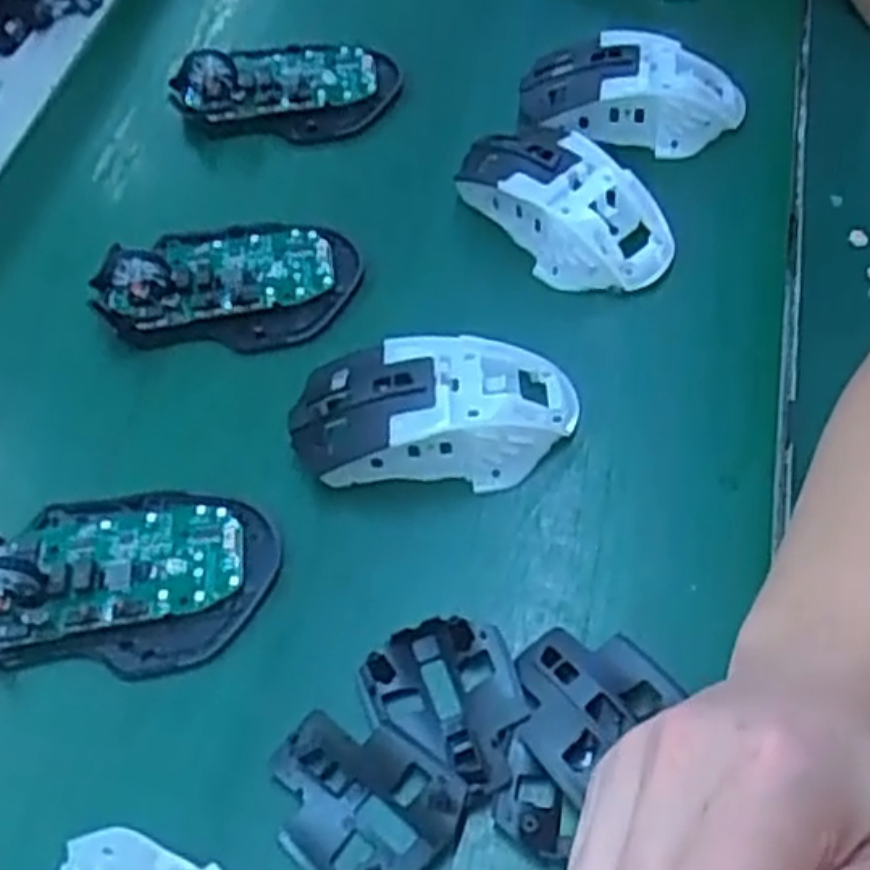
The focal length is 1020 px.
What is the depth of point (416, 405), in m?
0.405
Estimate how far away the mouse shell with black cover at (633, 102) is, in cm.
53.2
